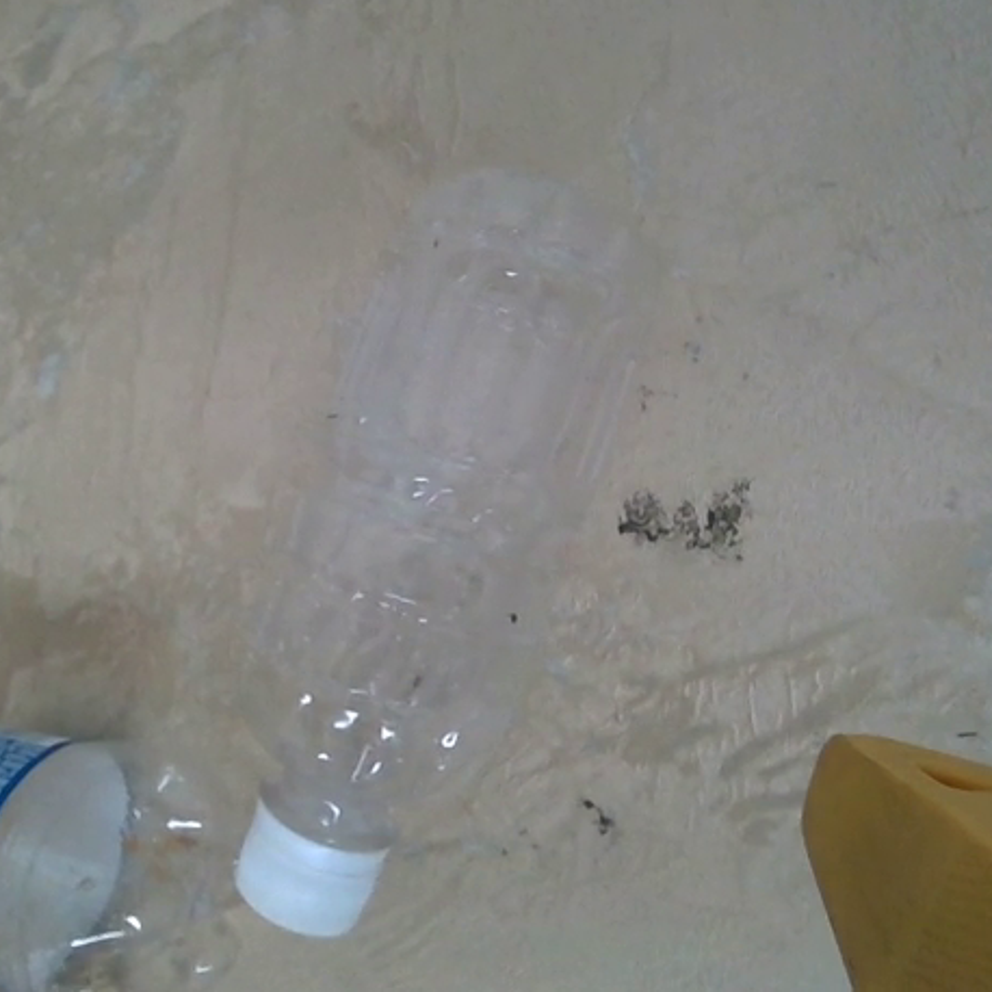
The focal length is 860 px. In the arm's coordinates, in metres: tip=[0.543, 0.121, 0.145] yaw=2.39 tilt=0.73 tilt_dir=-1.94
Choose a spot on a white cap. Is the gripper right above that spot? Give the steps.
White cap: at (308, 884)
Going straight down, the gripper lands at: (557, 698)
Error right in the image ≈ -0.047 m
Error up in the image ≈ -0.036 m
Image right, in the arm's axes = (cos(yaw), sin(yaw)) = (cos(2.39), sin(2.39)) = (-0.731, 0.683)
Image up, in the arm's axes = (-sin(yaw), cos(yaw)) = (-0.683, -0.731)
Move = error right × image right + error up × image up = -0.047 × (-0.731, 0.683) + (-0.036) × (-0.683, -0.731) = (0.059, -0.006) m
New position = tip + move = (0.543, 0.121) + (0.059, -0.006) = (0.602, 0.115) m
Distance to move = √(0.059² + (-0.006)²) = 0.059 m
Lined up (within 0.02 m)? 0.059 ≥ 0.02, so no
